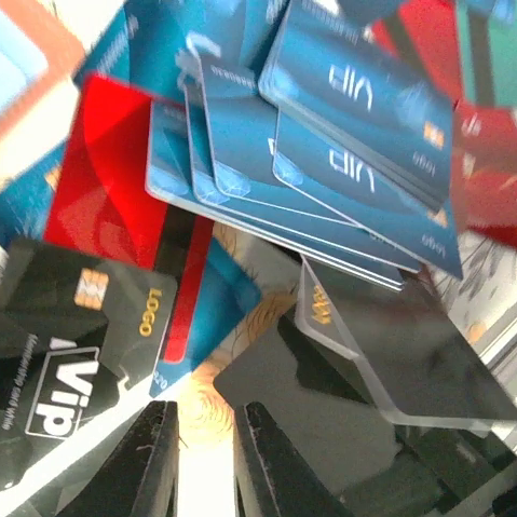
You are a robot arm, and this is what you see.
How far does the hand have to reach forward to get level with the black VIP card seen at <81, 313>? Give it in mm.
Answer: 53 mm.
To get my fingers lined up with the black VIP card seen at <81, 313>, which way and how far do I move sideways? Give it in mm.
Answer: Left: 40 mm.
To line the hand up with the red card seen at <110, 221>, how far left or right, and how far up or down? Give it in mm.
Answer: Left: 31 mm, up: 18 mm.
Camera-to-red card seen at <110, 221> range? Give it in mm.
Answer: 150 mm.
